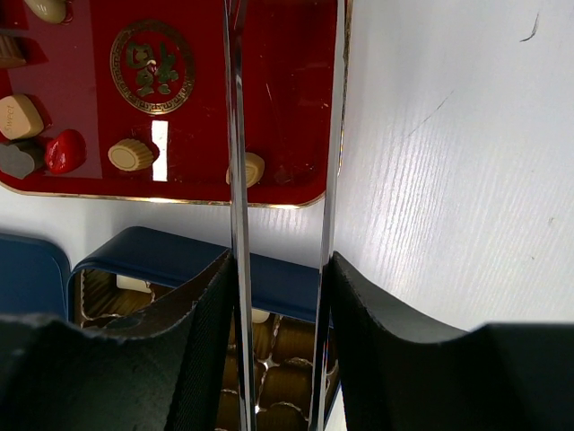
**Question:** To bring the blue lid at 34,267 and the gripper together by moving only the blue lid at 34,267, which way should it go in the camera view: left or right?
**Answer:** right

**Question:** With the gripper at the image centre, which of its sides is more likely to bump the red tray at 74,80, right or left?
**Answer:** left

